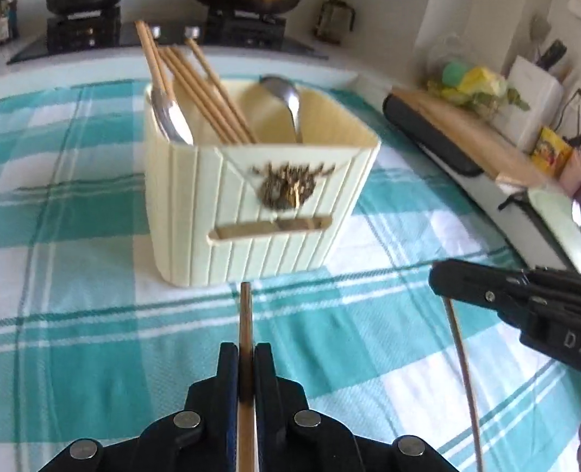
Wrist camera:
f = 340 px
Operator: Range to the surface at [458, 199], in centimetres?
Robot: About 49.5 cm from the camera.
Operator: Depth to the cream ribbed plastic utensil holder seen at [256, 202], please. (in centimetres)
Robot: The camera is 21.5 cm from the cream ribbed plastic utensil holder seen at [256, 202].
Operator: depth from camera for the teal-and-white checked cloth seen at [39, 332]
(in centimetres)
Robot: Approximately 18.4 cm.
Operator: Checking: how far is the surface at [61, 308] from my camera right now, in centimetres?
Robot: 20.4 cm or so.
